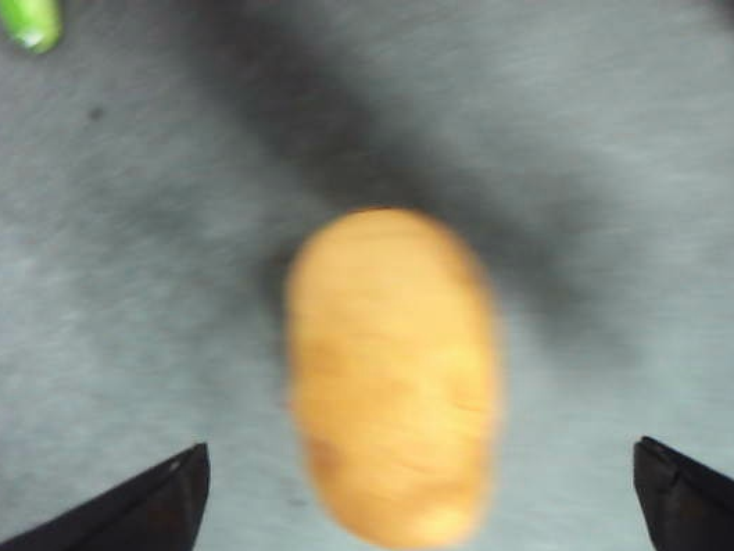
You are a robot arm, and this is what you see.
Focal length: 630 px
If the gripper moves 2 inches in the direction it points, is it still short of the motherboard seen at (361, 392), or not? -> not in frame
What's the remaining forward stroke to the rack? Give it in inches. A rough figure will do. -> not in this picture
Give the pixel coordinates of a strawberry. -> not in this picture
